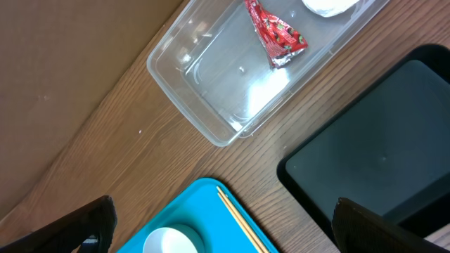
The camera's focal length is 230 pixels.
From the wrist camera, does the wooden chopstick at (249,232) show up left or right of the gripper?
right
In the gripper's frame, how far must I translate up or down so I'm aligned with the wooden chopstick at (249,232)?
down: 0.266 metres
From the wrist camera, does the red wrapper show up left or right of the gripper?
right
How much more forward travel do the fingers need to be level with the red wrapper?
~0.312 metres
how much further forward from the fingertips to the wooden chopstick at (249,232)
~0.215 metres
